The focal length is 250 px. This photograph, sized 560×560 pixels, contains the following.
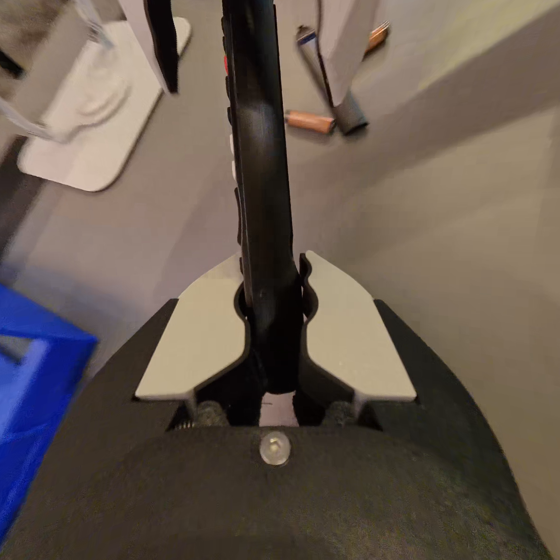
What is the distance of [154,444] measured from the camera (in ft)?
0.16

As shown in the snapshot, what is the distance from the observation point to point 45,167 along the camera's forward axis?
11.16 inches

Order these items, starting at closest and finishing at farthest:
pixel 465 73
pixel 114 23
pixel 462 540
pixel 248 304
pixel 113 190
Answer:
pixel 462 540 < pixel 248 304 < pixel 465 73 < pixel 113 190 < pixel 114 23

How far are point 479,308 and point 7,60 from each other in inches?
84.33

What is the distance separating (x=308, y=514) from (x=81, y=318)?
258 millimetres

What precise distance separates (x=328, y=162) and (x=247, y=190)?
0.416 ft

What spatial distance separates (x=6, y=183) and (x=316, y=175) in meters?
0.39

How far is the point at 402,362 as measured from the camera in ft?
0.23

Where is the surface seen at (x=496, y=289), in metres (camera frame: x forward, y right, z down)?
(0.148, 0.124, 0.005)

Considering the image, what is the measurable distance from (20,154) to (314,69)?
37.7 centimetres

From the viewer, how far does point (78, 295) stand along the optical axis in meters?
0.23

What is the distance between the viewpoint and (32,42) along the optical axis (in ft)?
6.69

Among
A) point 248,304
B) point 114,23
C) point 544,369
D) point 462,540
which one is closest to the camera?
point 462,540

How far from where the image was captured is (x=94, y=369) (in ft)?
0.68

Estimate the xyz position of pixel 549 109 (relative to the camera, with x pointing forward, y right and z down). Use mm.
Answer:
(160, 170, -108)

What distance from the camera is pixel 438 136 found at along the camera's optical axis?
0.575ft

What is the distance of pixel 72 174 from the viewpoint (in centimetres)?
26.7

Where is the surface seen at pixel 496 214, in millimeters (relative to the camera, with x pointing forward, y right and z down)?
(156, 132, -41)

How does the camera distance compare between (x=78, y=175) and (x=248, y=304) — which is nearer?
(x=248, y=304)

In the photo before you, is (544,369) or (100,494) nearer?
(100,494)

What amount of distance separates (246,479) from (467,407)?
53 millimetres

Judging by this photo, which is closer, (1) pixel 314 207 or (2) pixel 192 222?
(1) pixel 314 207

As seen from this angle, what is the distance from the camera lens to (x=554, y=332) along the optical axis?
13.7cm
